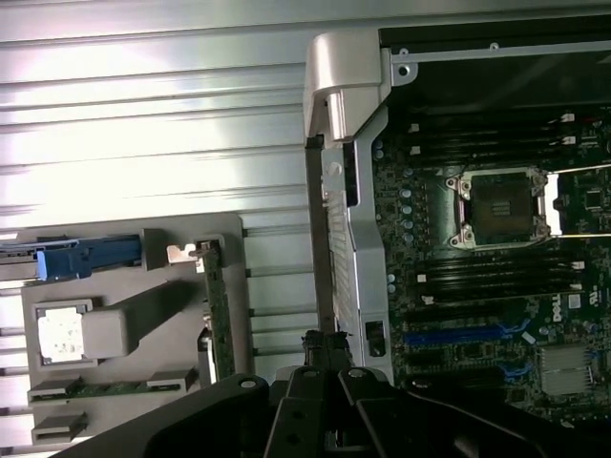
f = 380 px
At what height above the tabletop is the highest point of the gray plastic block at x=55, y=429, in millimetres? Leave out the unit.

37

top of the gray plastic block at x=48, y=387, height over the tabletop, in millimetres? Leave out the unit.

36

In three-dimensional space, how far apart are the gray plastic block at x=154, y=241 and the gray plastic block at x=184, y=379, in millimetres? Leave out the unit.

130

